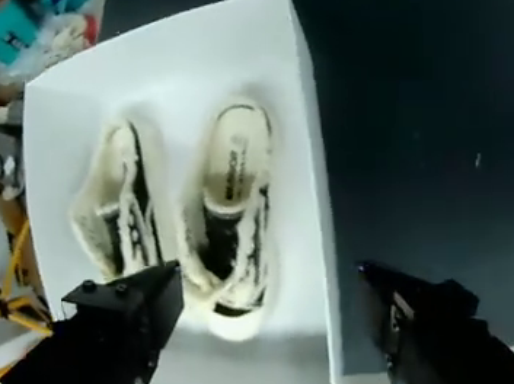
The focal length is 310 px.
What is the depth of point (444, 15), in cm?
28.9
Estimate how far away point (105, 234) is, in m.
0.305
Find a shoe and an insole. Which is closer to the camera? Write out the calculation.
Shoe: at (224, 255), depth ≈ 27.9 cm
Insole: at (238, 146), depth ≈ 31.2 cm
Comparison: 27.9 < 31.2
Answer: shoe
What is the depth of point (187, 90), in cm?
35.3
